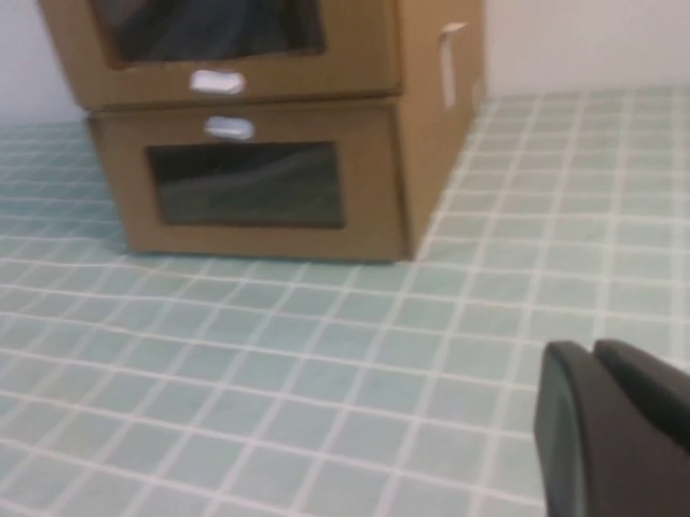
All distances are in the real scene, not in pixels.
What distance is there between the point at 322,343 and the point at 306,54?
0.204 m

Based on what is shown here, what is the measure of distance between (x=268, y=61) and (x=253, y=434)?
25.9 centimetres

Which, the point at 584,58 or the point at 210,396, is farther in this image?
the point at 584,58

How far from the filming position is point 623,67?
2.364ft

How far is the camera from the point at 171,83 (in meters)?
0.505

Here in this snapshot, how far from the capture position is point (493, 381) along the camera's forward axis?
1.348 ft

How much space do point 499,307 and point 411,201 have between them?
0.108m

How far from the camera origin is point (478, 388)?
0.408 m

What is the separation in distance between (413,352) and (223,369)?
13.5 cm

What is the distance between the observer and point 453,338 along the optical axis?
1.474 feet

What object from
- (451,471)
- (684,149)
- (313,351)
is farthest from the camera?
(684,149)

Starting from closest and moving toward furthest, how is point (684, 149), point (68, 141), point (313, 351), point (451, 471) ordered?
point (451, 471) → point (313, 351) → point (684, 149) → point (68, 141)

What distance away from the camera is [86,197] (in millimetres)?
749

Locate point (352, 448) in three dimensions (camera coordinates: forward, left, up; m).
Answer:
(0.386, -0.009, -0.108)

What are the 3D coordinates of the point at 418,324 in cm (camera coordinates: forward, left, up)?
(46.7, -5.9, -4.2)

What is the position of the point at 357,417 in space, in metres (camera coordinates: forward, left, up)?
(0.405, -0.013, -0.094)

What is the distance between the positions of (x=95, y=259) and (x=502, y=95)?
1.630 ft

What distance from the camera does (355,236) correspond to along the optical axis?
532mm

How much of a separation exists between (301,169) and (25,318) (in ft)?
0.893

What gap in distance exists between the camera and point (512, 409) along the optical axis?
39.0 cm

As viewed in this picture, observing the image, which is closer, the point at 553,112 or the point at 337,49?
the point at 337,49

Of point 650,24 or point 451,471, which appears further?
point 650,24

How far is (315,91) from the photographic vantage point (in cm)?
46.8
